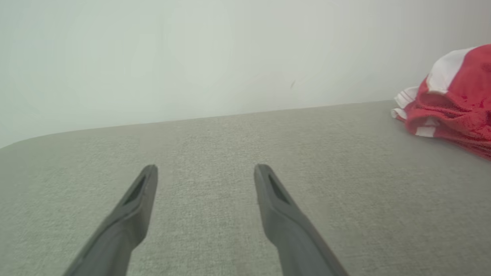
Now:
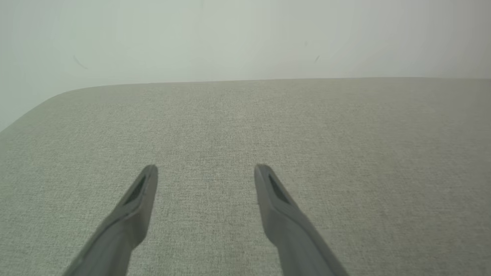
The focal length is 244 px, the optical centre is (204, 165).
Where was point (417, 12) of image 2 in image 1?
[392, 30]
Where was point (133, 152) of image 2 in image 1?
[62, 246]
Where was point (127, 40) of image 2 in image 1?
[83, 81]
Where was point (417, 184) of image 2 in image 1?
out of view
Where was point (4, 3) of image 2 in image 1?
out of view
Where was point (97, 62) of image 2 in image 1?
[52, 106]
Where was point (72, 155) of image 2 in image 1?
out of view
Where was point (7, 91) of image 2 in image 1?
out of view
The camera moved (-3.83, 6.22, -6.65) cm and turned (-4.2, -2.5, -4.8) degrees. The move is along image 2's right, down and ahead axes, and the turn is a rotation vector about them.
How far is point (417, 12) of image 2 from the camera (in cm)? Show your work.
Same point in image 1: (392, 30)
Lens distortion: too large to triangulate
Estimated depth ≈ 53.9 cm
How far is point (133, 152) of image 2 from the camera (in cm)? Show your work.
Same point in image 1: (62, 246)
Lens distortion: small
Corrected for the turn = (62, 246) rotated by (4.2, 2.5, 4.8) degrees = (73, 214)
Parallax in y = 214 - 152 = 62 px
Pixels from centre = 214 - 165 = 49 px
Depth = (focal length · move down - pixels from centre · move ahead) / parallax = (244 · 6.22 - 49 · (-6.65)) / 62 = (1517.68 - (-325.85)) / 62 = 1843.53 / 62 = 29.7 cm
